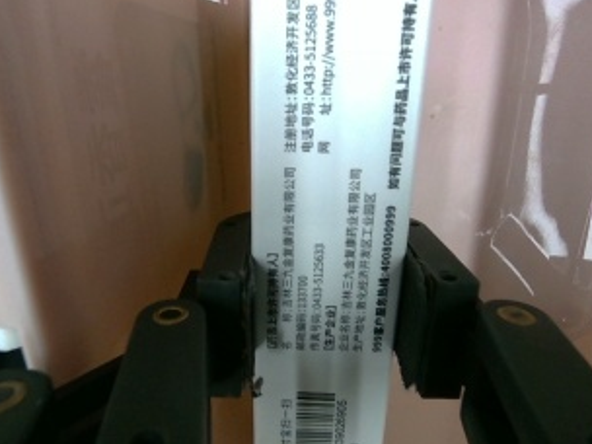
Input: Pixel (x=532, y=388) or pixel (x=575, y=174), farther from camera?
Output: pixel (x=575, y=174)
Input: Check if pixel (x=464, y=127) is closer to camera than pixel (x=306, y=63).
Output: no
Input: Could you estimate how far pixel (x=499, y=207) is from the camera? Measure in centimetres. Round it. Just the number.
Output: 17
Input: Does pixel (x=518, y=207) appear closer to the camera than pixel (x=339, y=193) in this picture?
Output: no
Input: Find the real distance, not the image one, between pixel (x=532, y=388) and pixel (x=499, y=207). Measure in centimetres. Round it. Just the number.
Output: 13
